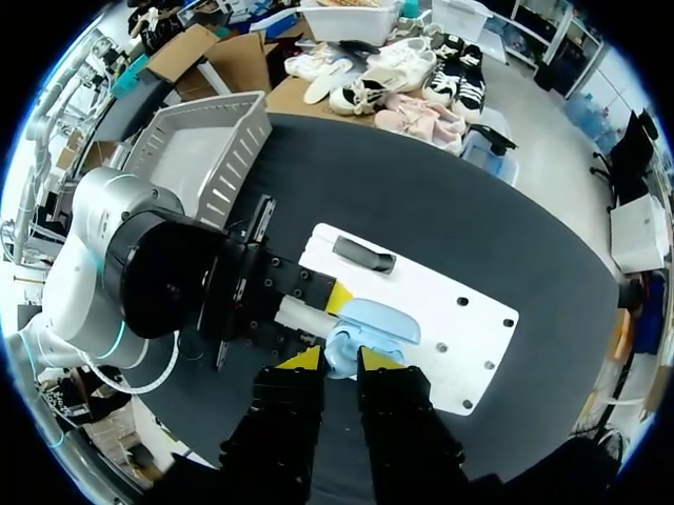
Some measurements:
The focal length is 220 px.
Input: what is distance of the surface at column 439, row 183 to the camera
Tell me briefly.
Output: Its depth is about 0.268 metres.
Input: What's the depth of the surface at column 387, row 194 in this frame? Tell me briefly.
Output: Around 0.274 metres.
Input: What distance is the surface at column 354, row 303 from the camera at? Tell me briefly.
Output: Depth: 0.113 metres.
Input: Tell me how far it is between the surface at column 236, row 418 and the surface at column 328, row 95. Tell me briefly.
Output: That's roughly 0.881 metres.
